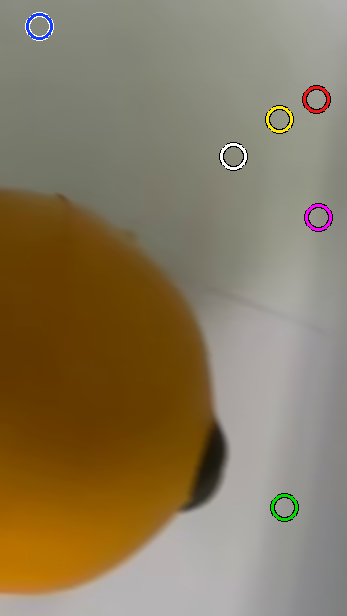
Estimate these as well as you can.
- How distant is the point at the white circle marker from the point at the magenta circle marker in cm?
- 4.2 centimeters
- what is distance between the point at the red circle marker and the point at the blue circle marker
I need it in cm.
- 11.2 centimeters
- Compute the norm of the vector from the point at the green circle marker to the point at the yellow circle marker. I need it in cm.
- 14.1 centimeters
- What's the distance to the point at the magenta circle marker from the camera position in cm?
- 28.3 centimeters
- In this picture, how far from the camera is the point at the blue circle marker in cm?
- 23.6 centimeters
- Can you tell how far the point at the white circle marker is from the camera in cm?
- 26.7 centimeters
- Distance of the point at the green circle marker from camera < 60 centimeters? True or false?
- True
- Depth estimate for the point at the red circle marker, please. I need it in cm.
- 29.1 centimeters
